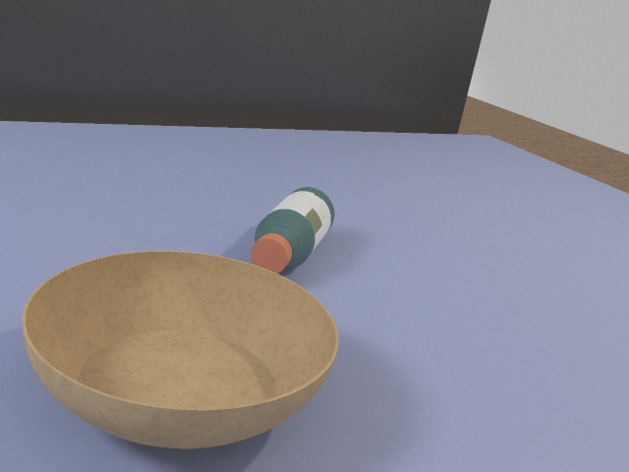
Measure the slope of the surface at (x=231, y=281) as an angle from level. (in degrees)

70°

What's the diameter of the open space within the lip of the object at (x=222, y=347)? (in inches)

6.5 inches

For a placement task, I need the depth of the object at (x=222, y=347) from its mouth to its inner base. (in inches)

1.7 inches

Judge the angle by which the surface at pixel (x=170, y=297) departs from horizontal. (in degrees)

51°

